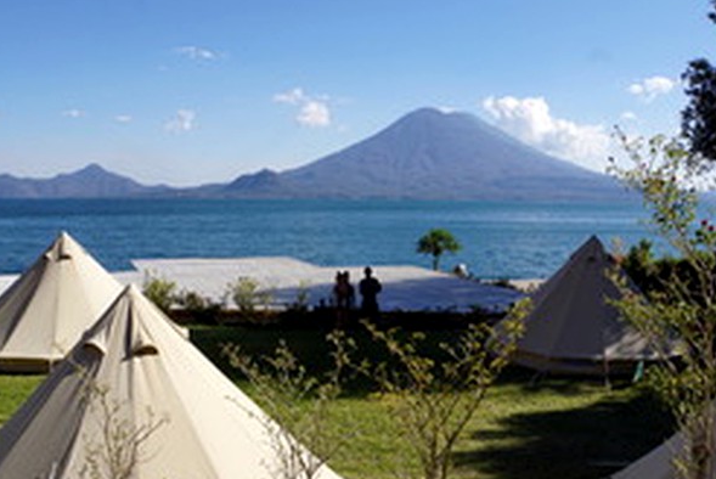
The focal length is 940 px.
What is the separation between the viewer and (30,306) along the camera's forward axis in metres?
14.1

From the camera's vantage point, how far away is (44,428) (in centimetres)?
627

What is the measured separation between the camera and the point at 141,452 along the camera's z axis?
6.11 m

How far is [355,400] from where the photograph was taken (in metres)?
12.2

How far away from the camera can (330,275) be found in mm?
32030

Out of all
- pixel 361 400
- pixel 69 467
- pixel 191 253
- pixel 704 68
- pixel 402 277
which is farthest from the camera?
pixel 191 253

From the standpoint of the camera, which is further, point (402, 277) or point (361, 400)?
point (402, 277)

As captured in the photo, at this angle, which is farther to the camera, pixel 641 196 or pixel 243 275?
pixel 243 275

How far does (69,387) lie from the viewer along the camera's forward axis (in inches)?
254

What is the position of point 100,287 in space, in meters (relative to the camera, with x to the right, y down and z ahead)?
(-4.06, 0.76, 14.63)

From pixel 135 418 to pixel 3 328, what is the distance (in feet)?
28.4

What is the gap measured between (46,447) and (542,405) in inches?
304

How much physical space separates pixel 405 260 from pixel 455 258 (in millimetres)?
5047

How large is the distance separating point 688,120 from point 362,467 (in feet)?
63.8

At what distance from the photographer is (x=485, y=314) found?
1891 cm

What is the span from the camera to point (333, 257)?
72664 millimetres

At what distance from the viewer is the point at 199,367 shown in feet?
22.8

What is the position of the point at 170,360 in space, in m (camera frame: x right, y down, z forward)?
(-1.34, 0.87, 6.67)

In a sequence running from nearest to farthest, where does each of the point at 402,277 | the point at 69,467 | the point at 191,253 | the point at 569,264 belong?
1. the point at 69,467
2. the point at 569,264
3. the point at 402,277
4. the point at 191,253

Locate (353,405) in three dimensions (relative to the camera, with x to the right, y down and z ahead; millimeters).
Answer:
(-62, 2111, 11901)

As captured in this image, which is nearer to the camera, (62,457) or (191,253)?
(62,457)

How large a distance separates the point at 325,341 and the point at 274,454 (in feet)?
35.4

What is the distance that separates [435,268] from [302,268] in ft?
16.6
